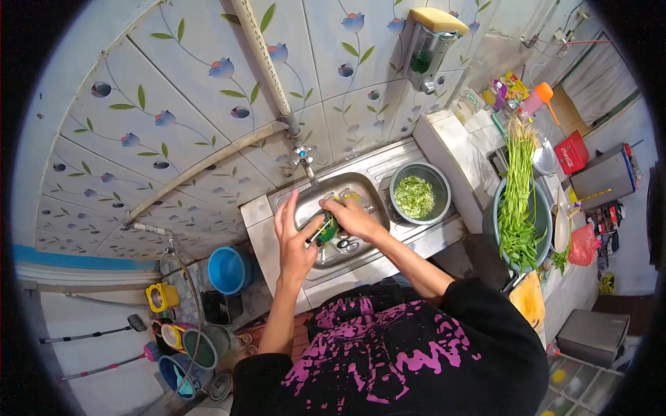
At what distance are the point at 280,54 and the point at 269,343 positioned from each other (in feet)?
1.85

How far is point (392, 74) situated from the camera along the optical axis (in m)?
0.45

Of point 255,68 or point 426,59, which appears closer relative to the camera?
point 255,68

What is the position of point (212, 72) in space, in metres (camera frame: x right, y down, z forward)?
(-0.214, -0.244, 0.251)

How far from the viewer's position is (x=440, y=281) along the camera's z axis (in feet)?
1.16

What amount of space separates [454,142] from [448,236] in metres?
0.37

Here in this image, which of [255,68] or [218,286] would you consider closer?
[255,68]

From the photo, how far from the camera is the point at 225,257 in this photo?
1.31m

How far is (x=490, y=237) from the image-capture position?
605 mm

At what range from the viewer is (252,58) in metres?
0.26

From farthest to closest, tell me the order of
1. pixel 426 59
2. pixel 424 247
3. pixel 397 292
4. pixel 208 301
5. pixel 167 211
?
pixel 208 301 → pixel 424 247 → pixel 167 211 → pixel 397 292 → pixel 426 59

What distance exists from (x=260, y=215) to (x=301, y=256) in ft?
1.61

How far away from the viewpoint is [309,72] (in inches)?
14.11

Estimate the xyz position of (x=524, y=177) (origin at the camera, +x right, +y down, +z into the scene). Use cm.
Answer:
(56.9, -12.0, 45.7)

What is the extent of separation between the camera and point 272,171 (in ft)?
2.28

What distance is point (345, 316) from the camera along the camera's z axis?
44.5 centimetres

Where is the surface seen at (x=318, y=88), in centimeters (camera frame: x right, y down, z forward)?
(-4.5, -28.7, 41.7)

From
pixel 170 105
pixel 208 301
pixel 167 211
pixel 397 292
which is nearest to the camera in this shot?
pixel 170 105

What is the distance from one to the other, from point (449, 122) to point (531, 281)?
0.71 metres

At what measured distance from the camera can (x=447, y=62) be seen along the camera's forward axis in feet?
1.42

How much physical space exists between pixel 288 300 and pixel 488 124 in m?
1.39

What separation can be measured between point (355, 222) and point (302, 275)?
14.8 cm

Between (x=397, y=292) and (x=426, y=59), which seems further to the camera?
(x=397, y=292)
